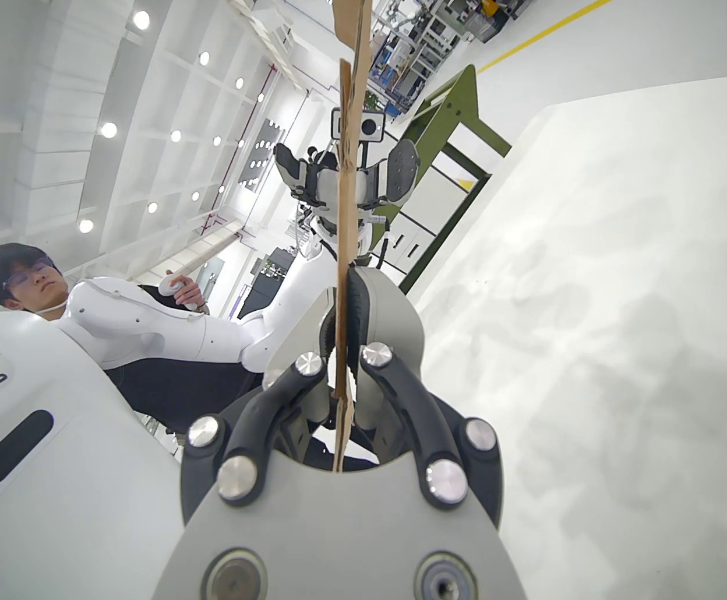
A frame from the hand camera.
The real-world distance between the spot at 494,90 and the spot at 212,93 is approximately 496.0 centimeters.
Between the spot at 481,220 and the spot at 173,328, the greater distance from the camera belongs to the spot at 481,220.
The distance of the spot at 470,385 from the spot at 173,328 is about 48.2 centimeters.
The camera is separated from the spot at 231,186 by 620.4 centimeters.
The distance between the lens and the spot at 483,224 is 57.2 centimeters.
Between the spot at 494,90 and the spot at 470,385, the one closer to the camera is the spot at 470,385.
